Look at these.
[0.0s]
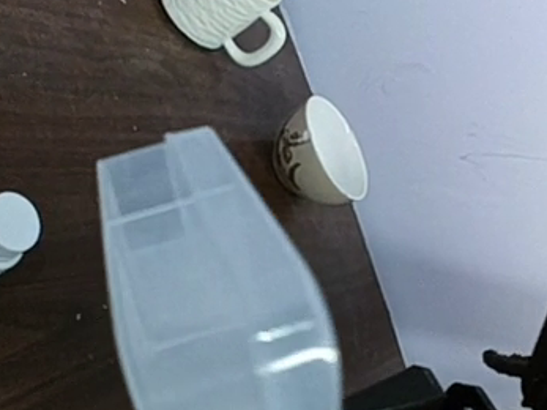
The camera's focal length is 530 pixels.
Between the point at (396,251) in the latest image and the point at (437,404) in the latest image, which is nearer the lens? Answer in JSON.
{"answer": "point at (437,404) in the latest image"}
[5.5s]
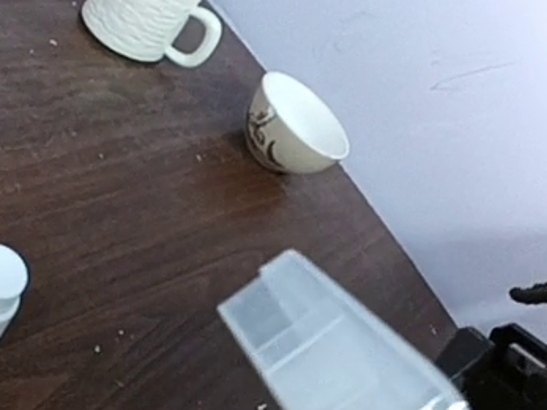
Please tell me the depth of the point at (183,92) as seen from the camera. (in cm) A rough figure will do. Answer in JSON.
{"answer_cm": 54}
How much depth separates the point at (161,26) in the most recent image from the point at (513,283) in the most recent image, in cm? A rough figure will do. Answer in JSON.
{"answer_cm": 17}
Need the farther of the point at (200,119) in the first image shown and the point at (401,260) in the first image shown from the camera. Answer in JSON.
{"answer": "point at (401,260) in the first image shown"}
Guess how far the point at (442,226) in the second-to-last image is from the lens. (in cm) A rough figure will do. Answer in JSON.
{"answer_cm": 69}
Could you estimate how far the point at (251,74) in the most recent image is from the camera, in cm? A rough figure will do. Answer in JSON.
{"answer_cm": 67}
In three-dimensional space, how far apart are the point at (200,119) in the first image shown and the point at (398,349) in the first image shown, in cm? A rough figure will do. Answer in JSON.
{"answer_cm": 39}
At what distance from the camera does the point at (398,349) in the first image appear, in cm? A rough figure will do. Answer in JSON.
{"answer_cm": 65}
